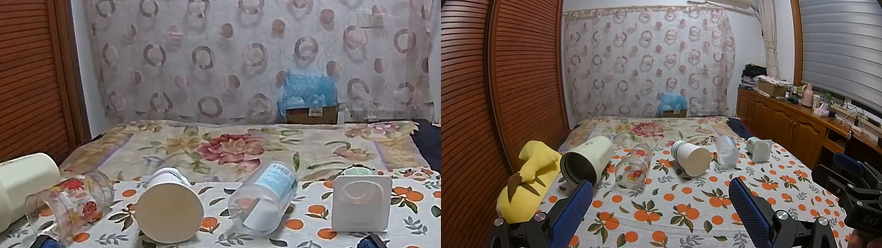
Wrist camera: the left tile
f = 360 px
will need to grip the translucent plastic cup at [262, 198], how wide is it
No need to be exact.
5 centimetres
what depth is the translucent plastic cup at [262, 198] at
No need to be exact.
36 centimetres
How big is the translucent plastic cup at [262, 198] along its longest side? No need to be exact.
9 centimetres
